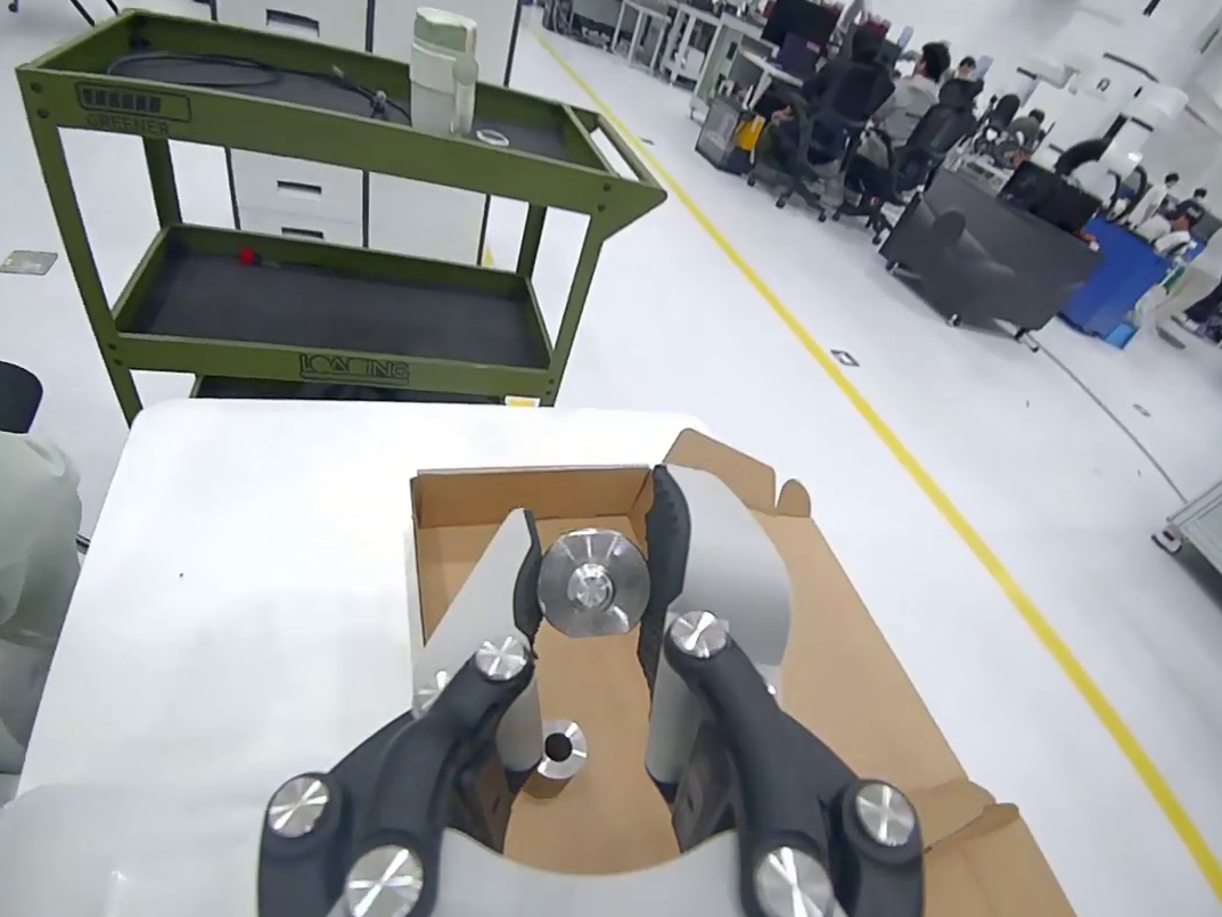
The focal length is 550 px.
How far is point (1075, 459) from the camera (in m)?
2.546
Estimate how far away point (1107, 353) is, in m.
4.020
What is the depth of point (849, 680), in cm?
49.9
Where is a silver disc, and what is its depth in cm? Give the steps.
Location: (593, 584)
Opposite edges: (593, 529), (593, 636)
Size in pixels = 636 - 529 = 107 px
Actual size ≈ 2.2 cm
Depth = focal length * actual size / size in pixels = 550 * 2.2 / 107 = 11.3 cm
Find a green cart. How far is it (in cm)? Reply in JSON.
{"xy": [249, 312], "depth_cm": 85.8}
